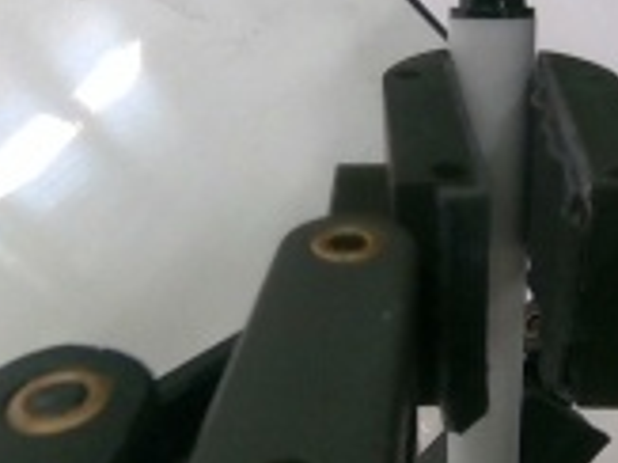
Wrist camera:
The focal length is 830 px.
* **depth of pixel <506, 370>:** 11.2cm
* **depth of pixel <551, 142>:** 9.5cm
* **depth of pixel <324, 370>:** 6.4cm
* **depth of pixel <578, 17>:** 37.7cm
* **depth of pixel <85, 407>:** 6.6cm
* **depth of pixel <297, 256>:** 7.9cm
